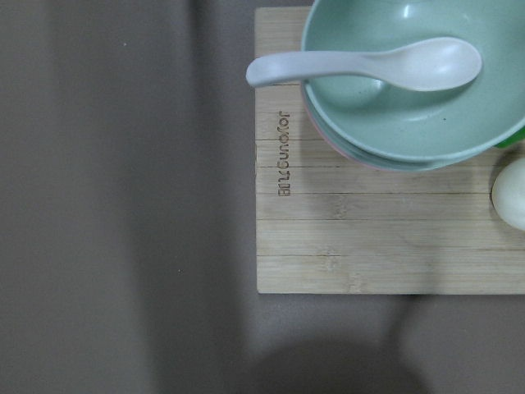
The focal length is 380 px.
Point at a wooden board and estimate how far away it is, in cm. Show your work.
Position in the image: (344, 237)
Edges: (256, 188), (490, 188)
Span in pixels = 490 − 256 = 234 px
Physical span ≈ 19.7 cm
Distance = focal length × physical span / span in pixels = 380 × 19.7 / 234 = 32.0 cm
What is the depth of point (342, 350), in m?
0.341
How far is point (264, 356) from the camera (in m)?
0.345
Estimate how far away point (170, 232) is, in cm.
34.2
